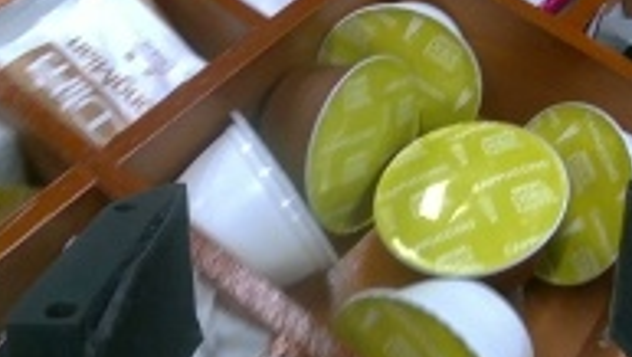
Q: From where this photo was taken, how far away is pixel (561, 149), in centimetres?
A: Depth: 21.0cm.
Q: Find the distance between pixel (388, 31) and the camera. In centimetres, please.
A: Approximately 21.7cm.
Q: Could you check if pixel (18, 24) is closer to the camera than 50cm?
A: Yes
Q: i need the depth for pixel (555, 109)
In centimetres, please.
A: I'd say 21.3cm.
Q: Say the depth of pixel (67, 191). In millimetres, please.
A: Roughly 167mm.
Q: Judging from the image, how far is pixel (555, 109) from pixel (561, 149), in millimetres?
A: roughly 12mm
